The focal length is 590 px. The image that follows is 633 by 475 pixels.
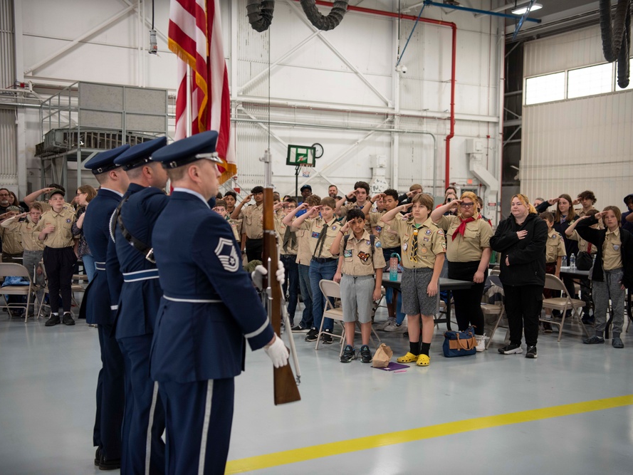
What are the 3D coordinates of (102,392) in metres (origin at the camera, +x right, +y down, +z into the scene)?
(-1.22, 0.89, 3.42)

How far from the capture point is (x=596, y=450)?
3723 millimetres

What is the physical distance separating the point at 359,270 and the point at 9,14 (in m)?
11.5

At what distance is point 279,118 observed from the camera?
51.9 feet

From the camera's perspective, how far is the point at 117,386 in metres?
3.40

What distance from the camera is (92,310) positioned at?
3395 millimetres

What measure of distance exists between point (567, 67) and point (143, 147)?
17.2 meters

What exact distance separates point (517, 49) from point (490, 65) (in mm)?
1160

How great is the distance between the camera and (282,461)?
3525 mm

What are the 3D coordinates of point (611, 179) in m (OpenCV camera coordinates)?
(8.10, -1.60, 16.16)

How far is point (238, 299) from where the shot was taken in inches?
88.8

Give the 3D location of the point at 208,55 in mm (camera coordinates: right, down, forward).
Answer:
(-787, -1321, 4330)

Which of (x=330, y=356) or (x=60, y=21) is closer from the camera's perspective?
(x=330, y=356)

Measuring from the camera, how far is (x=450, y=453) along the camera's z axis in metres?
3.65

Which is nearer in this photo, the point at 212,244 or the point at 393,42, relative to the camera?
the point at 212,244

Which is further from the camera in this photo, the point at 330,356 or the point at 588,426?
the point at 330,356

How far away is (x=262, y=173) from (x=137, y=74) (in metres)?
3.81

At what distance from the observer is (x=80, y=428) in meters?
4.10

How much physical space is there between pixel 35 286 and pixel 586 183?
47.7 ft

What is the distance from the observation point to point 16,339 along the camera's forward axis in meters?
6.91

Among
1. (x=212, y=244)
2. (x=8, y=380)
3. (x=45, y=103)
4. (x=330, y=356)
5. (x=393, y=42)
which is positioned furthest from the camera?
(x=393, y=42)

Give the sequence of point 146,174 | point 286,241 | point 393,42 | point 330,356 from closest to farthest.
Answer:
point 146,174 < point 330,356 < point 286,241 < point 393,42

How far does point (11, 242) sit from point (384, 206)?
5.76 meters
